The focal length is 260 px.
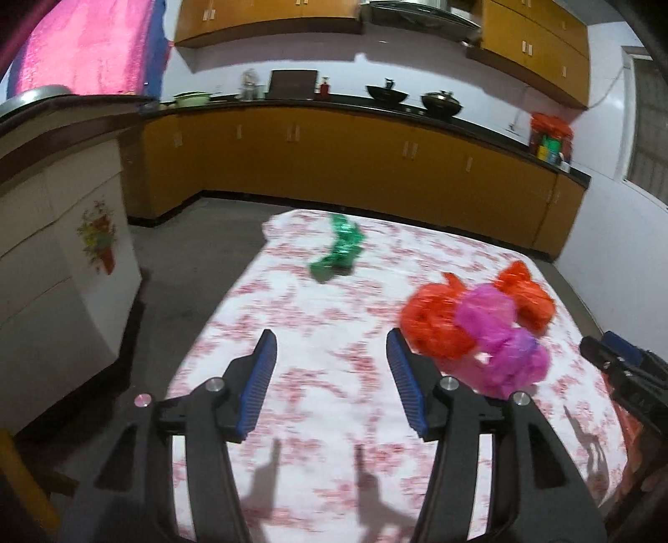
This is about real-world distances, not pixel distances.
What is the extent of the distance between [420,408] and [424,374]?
1.6 cm

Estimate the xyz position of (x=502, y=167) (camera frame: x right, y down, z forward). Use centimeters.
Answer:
(115.0, -71.2, 135.0)

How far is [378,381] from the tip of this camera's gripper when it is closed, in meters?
0.12

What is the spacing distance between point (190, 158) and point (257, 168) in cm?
53.0

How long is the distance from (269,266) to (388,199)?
1.48 meters

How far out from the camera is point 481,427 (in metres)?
0.06

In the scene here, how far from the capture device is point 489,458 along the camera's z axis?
145 millimetres

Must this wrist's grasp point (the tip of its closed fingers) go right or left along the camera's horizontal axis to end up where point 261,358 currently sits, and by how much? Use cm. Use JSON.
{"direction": "left", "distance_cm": 2.8}

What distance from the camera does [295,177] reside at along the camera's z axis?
5.489ft

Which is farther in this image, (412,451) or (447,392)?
(412,451)

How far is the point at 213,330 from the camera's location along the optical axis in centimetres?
24.2

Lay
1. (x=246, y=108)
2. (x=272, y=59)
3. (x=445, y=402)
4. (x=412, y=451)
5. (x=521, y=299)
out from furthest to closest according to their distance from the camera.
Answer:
(x=272, y=59) → (x=246, y=108) → (x=521, y=299) → (x=412, y=451) → (x=445, y=402)

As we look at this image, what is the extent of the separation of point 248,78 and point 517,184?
220.7cm

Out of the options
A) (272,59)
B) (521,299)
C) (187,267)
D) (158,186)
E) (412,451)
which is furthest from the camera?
(272,59)

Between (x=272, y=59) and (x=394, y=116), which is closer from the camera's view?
(x=394, y=116)

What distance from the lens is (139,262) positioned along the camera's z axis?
110.6 centimetres

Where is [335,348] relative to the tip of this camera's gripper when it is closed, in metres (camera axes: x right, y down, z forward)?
(0.004, 0.039, 0.113)

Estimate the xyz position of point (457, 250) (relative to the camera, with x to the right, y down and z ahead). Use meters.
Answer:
(0.236, -0.043, 0.443)

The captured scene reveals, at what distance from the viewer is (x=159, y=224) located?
1.45 meters

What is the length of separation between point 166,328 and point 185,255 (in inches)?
20.66

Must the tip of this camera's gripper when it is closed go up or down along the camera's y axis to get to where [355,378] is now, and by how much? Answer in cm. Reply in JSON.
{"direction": "down", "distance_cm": 6.0}

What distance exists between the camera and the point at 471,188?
1.49m

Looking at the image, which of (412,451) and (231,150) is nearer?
(412,451)

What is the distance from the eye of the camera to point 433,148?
1404 mm

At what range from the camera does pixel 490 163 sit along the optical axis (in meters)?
1.36

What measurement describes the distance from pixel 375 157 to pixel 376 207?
0.35m

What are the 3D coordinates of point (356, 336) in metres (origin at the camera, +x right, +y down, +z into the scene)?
(0.025, 0.065, 0.261)
